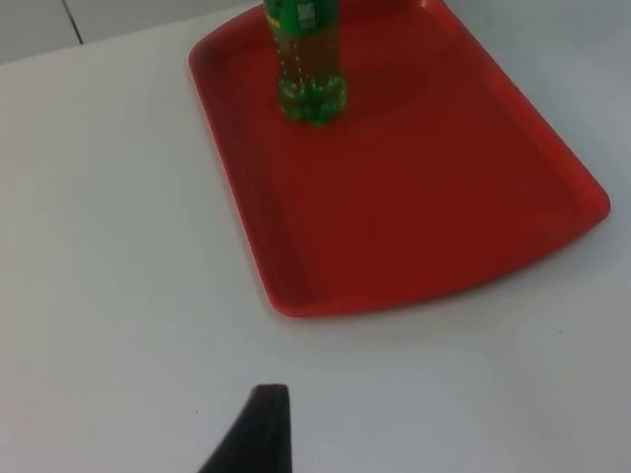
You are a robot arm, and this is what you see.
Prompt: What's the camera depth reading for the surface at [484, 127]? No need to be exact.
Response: 577 millimeters

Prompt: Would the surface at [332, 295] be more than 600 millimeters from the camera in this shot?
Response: nope

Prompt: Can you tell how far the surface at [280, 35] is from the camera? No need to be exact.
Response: 532 millimeters

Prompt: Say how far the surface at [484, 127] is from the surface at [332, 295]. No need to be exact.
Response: 208 millimeters

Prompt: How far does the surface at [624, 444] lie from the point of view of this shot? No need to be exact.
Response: 401 millimeters

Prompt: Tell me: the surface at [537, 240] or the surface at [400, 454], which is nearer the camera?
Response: the surface at [400, 454]

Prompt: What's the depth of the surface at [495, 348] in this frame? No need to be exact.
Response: 447 millimeters

